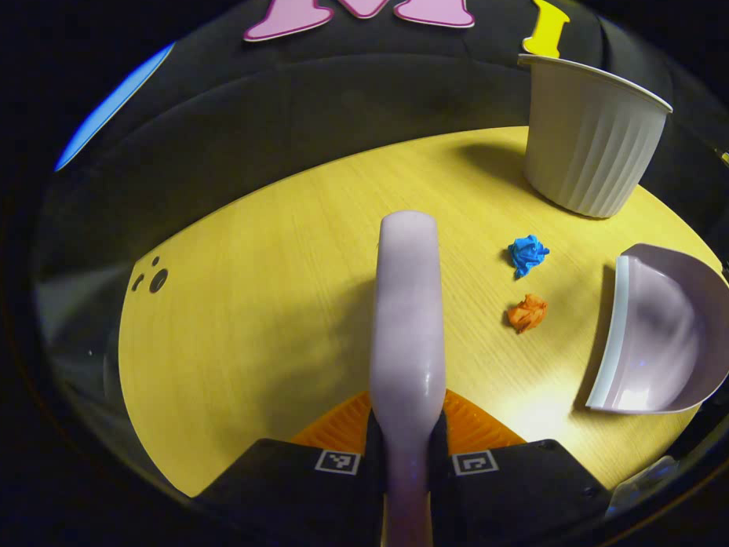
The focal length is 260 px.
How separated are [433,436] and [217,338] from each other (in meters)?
0.235

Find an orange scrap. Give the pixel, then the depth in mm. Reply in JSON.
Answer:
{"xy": [527, 312], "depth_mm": 174}

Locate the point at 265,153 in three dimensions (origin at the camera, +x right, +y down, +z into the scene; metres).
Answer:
(-0.164, -0.212, 0.336)

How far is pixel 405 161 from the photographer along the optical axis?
14.23 inches

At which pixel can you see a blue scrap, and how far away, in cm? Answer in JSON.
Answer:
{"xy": [528, 253], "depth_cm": 20.1}

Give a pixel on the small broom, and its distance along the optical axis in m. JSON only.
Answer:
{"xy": [408, 319], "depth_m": 0.111}

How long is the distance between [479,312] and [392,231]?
0.117 metres

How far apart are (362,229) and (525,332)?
205mm

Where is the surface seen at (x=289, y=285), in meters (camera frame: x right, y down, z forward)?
(-0.077, 0.013, 0.250)

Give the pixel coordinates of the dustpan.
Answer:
[659, 334]

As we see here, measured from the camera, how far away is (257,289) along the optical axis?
0.255 metres

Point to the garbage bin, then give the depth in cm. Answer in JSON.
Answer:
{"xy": [588, 134], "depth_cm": 14.6}

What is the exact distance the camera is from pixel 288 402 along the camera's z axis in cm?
17.8

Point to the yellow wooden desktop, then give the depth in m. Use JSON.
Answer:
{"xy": [255, 319], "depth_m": 0.233}

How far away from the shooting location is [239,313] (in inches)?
9.47

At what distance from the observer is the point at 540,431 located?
0.392ft

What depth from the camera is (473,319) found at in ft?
0.629

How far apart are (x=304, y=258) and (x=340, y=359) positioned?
13.0cm

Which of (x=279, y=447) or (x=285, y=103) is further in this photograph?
(x=285, y=103)

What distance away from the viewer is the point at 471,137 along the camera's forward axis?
392mm

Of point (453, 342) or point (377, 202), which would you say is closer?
point (453, 342)

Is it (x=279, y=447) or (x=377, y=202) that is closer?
(x=279, y=447)

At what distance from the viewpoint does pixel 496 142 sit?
37.1 cm
